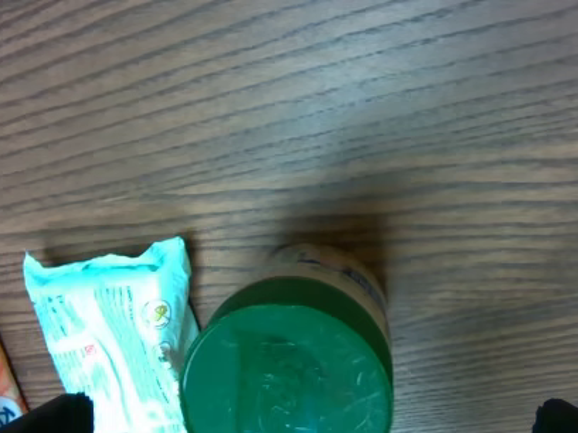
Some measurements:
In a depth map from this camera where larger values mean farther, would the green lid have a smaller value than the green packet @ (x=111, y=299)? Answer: Yes.
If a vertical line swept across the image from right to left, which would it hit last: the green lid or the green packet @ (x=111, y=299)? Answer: The green packet.
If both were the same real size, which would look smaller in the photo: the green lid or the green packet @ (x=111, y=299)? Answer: The green packet.
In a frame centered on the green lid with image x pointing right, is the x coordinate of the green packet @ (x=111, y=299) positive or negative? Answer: Negative.
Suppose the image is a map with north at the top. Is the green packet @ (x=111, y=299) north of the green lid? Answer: Yes.
